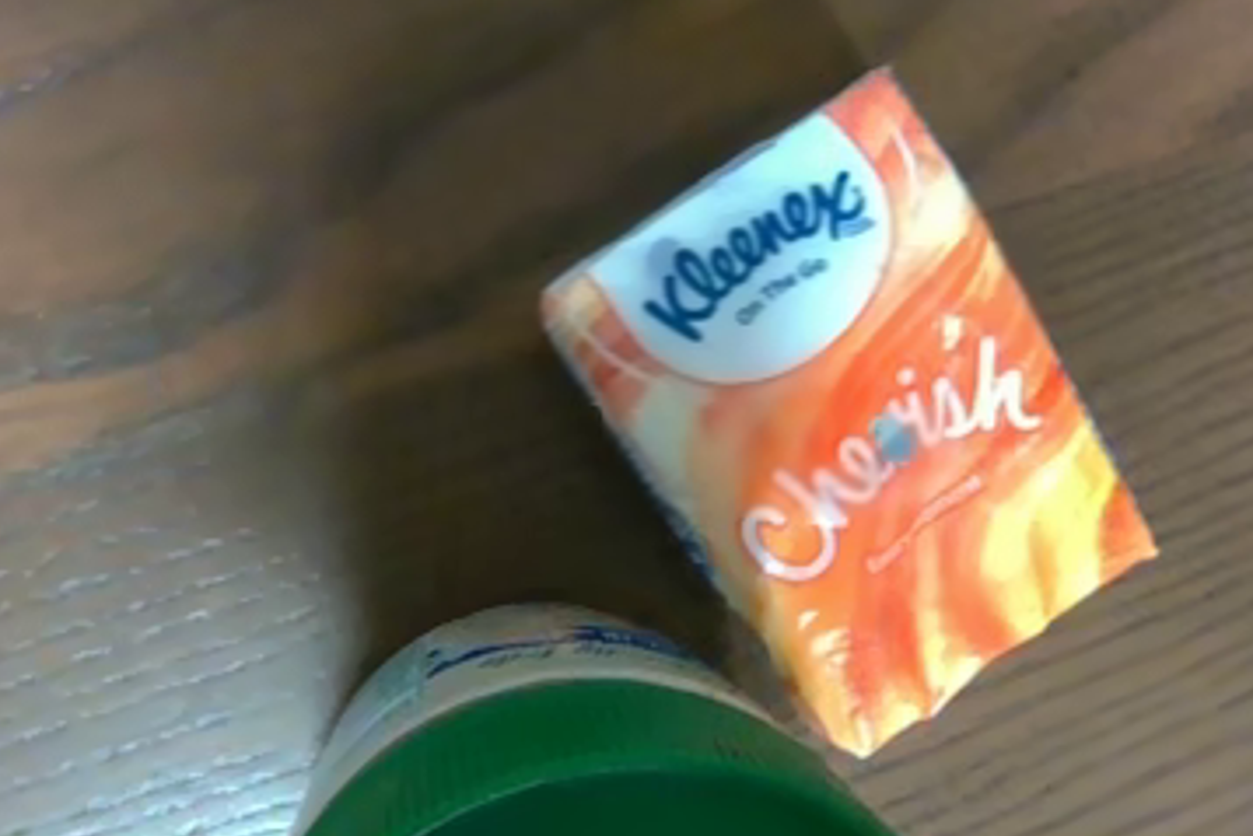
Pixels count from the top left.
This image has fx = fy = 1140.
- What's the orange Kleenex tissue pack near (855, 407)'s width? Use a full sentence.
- The span of the orange Kleenex tissue pack near (855, 407) from edge to edge is 0.053 metres.
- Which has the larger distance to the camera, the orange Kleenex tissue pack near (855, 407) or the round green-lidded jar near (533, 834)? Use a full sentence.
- Measured from the camera, the farther of the orange Kleenex tissue pack near (855, 407) and the round green-lidded jar near (533, 834) is the orange Kleenex tissue pack.
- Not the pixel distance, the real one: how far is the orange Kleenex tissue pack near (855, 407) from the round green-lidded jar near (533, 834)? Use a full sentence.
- A string stretched from the orange Kleenex tissue pack near (855, 407) to the round green-lidded jar near (533, 834) would measure 0.080 metres.
